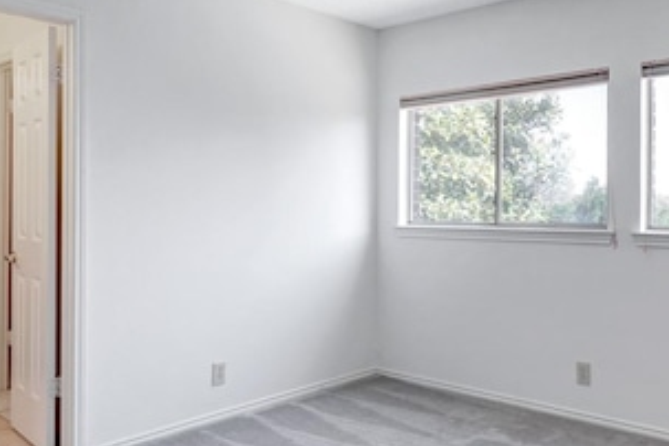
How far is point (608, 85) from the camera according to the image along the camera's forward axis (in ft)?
11.8

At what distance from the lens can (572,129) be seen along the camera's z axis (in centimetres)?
386

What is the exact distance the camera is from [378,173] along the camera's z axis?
4884mm

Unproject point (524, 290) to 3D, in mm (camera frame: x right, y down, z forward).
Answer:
(1152, 404, 3984)

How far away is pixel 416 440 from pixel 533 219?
149 centimetres

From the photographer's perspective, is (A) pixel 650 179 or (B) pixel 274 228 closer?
(A) pixel 650 179

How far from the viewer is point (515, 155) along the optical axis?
4168 mm

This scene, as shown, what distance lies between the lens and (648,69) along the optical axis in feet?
11.3

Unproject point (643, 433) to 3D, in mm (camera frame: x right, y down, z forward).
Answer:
(1635, 1111, 3432)

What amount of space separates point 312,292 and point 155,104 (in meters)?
1.56

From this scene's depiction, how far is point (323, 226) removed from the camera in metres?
4.52

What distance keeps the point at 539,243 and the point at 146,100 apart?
2.30 meters

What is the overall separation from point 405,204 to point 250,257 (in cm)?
124

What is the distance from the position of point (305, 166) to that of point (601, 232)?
1.87m

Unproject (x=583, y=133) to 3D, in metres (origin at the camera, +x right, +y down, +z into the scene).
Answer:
(1.46, -0.52, 3.80)

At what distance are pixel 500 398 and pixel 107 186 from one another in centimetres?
255

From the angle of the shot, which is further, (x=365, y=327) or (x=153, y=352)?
(x=365, y=327)

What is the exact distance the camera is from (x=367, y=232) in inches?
190

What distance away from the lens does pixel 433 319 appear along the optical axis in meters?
4.51

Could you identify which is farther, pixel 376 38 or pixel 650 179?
pixel 376 38

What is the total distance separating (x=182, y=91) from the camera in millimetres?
3744
